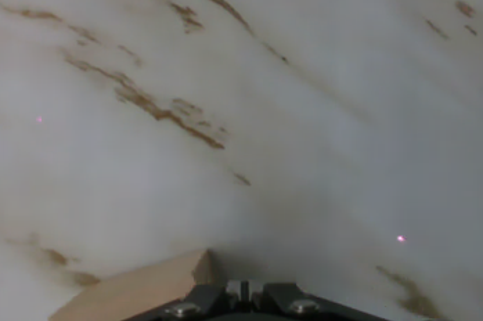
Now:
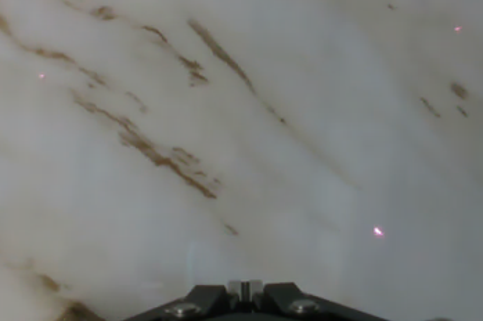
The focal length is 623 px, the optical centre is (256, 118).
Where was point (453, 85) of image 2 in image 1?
[457, 2]
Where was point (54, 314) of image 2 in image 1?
[64, 290]
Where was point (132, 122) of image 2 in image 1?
[127, 77]
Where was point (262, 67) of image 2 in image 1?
[257, 5]
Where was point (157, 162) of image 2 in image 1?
[157, 116]
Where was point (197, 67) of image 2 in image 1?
[189, 12]
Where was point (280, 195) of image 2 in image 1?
[290, 137]
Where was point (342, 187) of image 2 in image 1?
[354, 122]
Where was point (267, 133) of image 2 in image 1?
[270, 73]
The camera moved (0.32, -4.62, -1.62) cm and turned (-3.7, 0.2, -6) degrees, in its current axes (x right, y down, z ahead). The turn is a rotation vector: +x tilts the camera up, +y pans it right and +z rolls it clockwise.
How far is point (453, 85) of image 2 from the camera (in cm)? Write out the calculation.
Match in image 1: (457, 2)
Lens distortion: small
Corrected for the turn = (457, 2) rotated by (3.7, -0.2, 6) degrees = (471, -18)
Disparity in y = -18 - 85 = -103 px
Pixels from centre = -18 - 118 = -136 px
Depth = (focal length × move down - pixels from centre × move ahead) / disparity = (623 × (-4.62) - (-136) × (-1.62)) / (-103) = (-2878.26 - 220.32) / (-103) = -3098.58 / (-103) = 30.1 cm
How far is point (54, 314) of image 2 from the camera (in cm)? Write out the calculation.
Match in image 1: (64, 290)
Lens distortion: small
Corrected for the turn = (64, 290) rotated by (3.7, -0.2, 6) degrees = (50, 227)
Disparity in y = 227 - 314 = -87 px
Pixels from centre = 227 - 118 = 109 px
Depth = (focal length × move down - pixels from centre × move ahead) / disparity = (623 × (-4.62) - 109 × (-1.62)) / (-87) = (-2878.26 - (-176.58)) / (-87) = -2701.68 / (-87) = 31.1 cm
